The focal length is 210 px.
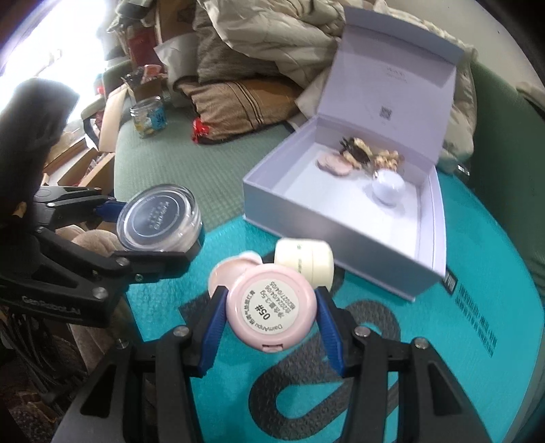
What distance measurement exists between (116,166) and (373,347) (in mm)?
477

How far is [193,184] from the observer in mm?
284

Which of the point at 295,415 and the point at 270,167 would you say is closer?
the point at 295,415

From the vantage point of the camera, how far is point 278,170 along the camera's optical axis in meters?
0.26

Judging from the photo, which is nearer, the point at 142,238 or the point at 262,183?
the point at 142,238

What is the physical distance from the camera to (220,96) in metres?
0.33

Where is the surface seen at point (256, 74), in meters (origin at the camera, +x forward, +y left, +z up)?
(0.342, 0.029, 0.337)

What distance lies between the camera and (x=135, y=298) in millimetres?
180

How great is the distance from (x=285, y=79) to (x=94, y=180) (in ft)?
1.97

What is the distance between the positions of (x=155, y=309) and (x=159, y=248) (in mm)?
99

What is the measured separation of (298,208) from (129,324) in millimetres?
206

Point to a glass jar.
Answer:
(150, 116)

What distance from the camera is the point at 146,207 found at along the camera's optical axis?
5.21 inches

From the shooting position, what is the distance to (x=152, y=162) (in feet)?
1.05

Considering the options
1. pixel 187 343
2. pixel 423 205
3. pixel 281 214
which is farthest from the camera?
pixel 423 205

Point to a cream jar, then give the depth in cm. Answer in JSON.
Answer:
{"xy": [305, 261], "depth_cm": 15.7}

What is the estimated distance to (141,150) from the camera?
1.142 feet

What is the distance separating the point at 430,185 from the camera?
0.25 metres

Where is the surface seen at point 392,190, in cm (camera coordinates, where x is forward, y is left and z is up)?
(23.7, -16.0, 5.9)

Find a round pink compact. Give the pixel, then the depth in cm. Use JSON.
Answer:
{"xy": [271, 312], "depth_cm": 9.7}

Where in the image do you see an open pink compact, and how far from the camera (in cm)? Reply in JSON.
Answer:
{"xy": [227, 273], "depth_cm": 18.5}
